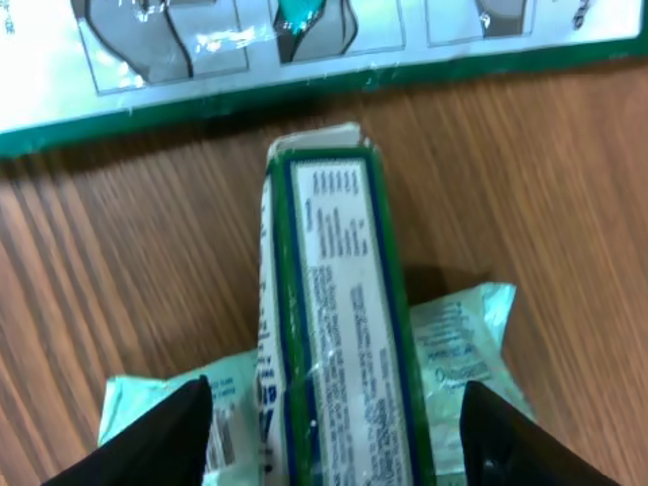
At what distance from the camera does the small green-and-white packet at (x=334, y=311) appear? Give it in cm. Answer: 9.3
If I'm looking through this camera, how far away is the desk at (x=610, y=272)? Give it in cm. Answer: 16.3
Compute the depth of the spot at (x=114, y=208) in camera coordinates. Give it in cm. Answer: 12.6
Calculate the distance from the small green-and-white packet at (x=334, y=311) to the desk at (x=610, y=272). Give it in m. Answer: 0.129
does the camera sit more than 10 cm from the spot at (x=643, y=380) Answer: Yes
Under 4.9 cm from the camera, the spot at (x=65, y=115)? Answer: No
